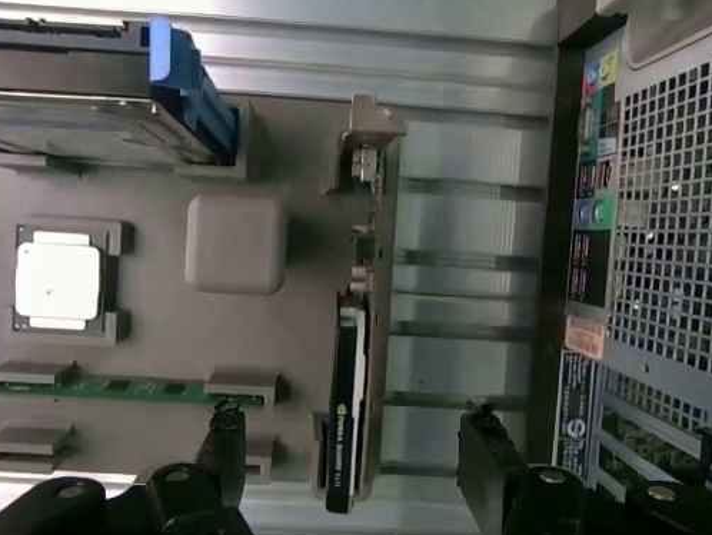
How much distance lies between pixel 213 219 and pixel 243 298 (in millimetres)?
146

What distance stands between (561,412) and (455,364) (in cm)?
6.1

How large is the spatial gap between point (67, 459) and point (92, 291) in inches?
3.81

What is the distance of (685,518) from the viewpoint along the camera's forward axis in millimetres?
91

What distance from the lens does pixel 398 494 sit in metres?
0.322

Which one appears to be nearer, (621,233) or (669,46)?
(669,46)

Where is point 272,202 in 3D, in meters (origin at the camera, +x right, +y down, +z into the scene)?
(-0.025, -0.019, 0.165)

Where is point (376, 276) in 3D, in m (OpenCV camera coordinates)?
(0.008, 0.004, 0.236)

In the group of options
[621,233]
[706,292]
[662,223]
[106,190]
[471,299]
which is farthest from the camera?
[471,299]

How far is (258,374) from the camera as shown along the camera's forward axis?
30.4cm

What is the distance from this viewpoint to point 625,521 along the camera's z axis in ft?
0.315

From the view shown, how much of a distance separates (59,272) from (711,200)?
0.288 m

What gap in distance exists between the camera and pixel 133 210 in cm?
29.5

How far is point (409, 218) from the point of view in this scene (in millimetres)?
314

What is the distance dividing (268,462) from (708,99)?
9.74 inches

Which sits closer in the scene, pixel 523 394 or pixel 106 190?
pixel 106 190

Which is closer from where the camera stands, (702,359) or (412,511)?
(702,359)

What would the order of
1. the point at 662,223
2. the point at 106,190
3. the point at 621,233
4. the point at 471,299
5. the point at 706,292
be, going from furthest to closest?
the point at 471,299 → the point at 106,190 → the point at 621,233 → the point at 662,223 → the point at 706,292

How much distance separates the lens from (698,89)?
8.34 inches

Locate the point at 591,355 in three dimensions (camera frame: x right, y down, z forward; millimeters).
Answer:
(113, 42, 277)

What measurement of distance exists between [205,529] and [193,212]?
10.0 cm

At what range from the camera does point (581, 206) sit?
29.7 cm

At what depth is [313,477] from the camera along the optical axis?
31.2 centimetres
